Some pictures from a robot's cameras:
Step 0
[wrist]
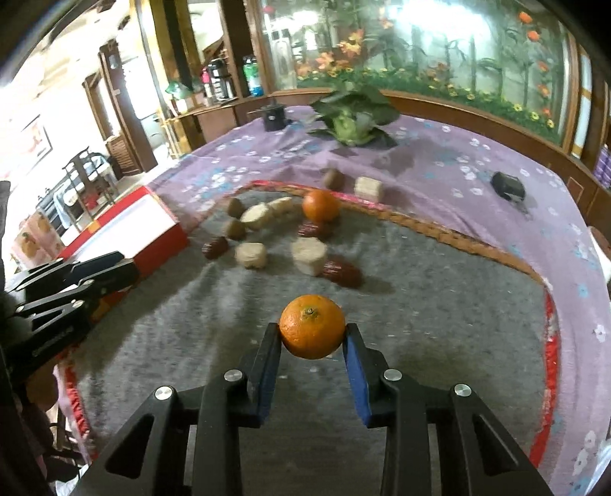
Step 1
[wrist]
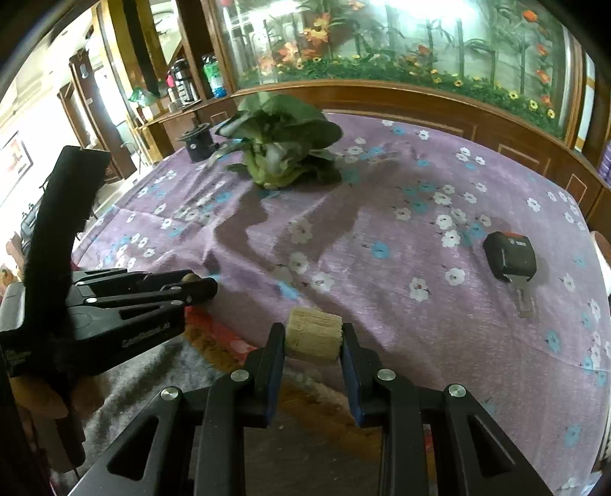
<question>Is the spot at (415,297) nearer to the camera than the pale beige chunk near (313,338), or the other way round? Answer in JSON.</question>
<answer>{"estimate": "pale beige chunk near (313,338)"}</answer>
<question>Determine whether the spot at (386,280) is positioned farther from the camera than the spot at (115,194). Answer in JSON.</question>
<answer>{"estimate": false}</answer>
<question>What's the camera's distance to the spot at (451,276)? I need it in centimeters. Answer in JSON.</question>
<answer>{"estimate_cm": 17.5}</answer>
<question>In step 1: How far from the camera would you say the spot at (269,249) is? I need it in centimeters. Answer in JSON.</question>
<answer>{"estimate_cm": 19.9}</answer>
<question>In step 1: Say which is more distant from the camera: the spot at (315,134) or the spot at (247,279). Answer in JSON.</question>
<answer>{"estimate": "spot at (315,134)"}</answer>
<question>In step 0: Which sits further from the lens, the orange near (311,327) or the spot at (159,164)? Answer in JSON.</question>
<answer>{"estimate": "spot at (159,164)"}</answer>
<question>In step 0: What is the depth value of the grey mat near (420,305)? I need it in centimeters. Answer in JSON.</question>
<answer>{"estimate_cm": 16.5}</answer>
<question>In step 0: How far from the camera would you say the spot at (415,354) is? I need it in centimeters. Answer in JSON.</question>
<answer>{"estimate_cm": 14.3}</answer>
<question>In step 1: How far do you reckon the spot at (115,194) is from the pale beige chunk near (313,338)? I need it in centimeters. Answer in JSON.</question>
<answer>{"estimate_cm": 379.0}</answer>
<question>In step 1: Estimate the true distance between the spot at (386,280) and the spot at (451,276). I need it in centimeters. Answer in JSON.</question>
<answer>{"estimate_cm": 6.0}</answer>
